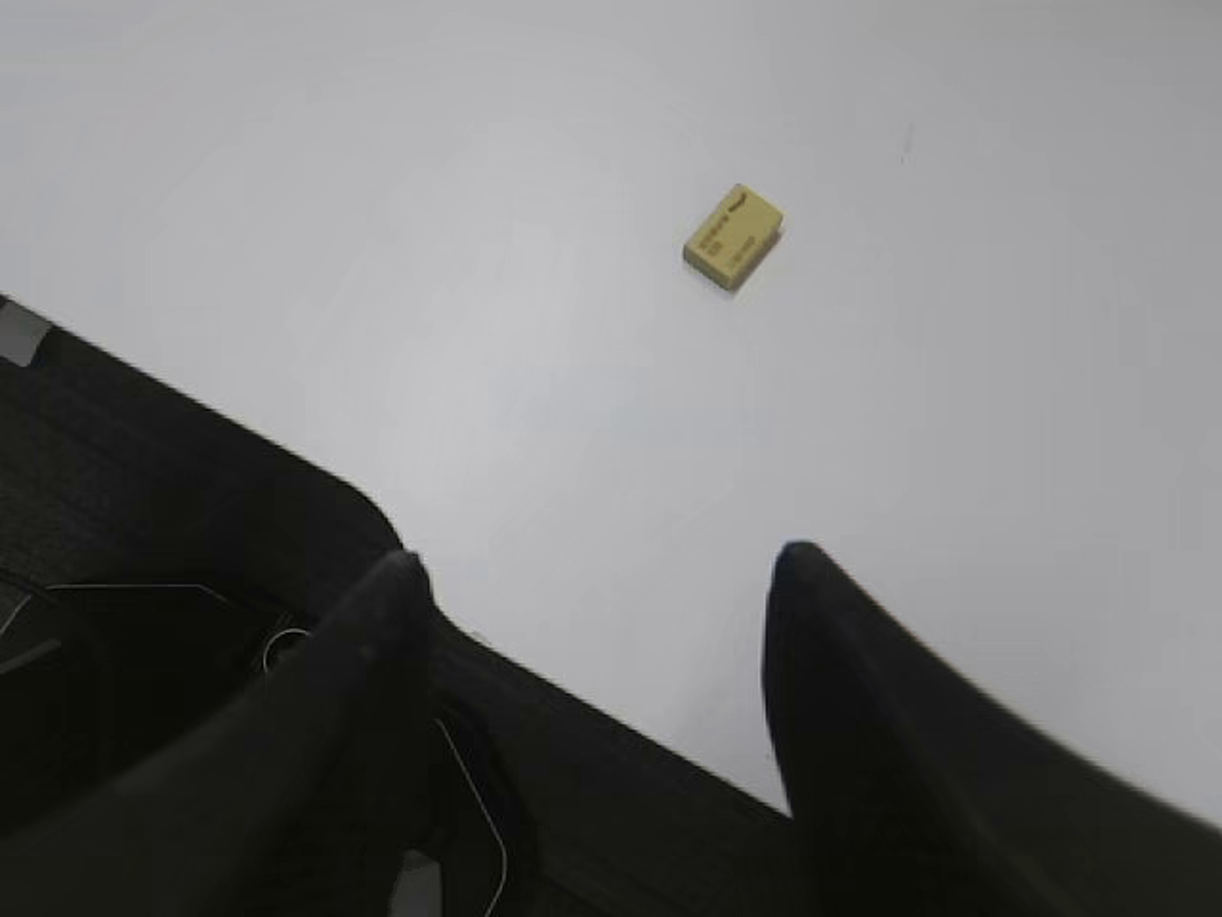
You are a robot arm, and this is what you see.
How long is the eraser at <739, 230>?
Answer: 34 mm
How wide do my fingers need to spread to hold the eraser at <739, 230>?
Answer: 23 mm
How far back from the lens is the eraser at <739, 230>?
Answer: 330 mm
